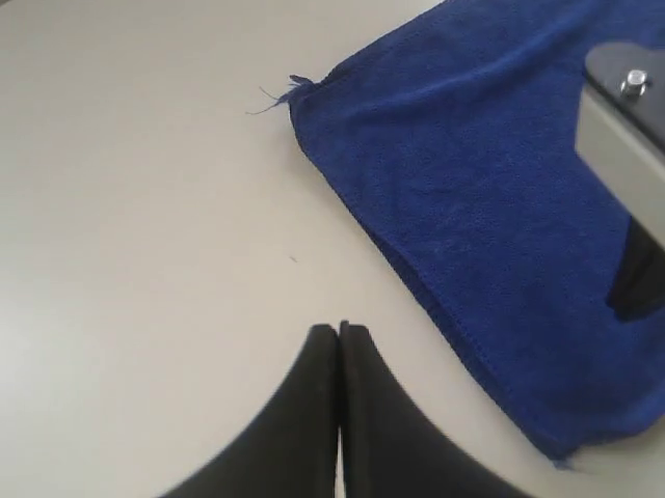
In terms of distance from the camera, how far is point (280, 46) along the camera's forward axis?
1.380 feet

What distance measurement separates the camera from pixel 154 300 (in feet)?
1.115

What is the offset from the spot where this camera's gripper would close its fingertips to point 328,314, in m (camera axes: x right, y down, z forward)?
(-0.003, 0.025, 0.205)

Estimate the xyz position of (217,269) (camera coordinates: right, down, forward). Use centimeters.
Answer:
(-7.6, 2.9, 34.5)

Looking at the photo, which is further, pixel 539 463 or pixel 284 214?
pixel 284 214

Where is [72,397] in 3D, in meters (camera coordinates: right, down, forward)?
(-0.159, 0.106, 0.318)

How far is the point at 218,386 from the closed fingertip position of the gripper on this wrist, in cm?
21.6

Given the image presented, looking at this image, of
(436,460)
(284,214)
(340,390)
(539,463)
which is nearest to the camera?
(436,460)

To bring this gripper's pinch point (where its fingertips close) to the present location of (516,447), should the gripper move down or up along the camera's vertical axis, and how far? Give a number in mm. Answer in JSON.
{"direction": "down", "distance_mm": 90}

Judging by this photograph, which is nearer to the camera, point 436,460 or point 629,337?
point 436,460

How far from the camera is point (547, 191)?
33.4 centimetres

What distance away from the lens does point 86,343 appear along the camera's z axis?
0.332 metres

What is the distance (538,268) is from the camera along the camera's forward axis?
1.033 ft

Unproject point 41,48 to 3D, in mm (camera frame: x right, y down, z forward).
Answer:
(-250, -154, 447)

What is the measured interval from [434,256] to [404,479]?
0.884 ft

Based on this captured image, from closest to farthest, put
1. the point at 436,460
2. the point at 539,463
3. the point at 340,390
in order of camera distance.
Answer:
1. the point at 436,460
2. the point at 340,390
3. the point at 539,463

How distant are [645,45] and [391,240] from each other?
9.09 inches

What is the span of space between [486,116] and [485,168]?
4.2cm

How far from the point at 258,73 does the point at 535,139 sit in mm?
216

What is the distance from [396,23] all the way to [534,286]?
0.781 feet

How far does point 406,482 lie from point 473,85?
0.353 metres

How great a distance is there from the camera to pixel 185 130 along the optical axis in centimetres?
39.4

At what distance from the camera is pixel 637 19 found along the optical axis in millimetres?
376

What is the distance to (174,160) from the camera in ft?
1.258

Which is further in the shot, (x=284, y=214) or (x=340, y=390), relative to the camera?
(x=284, y=214)

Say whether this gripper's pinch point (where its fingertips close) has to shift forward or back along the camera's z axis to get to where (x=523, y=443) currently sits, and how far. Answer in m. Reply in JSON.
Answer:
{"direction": "forward", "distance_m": 0.166}

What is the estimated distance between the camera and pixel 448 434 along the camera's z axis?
291mm
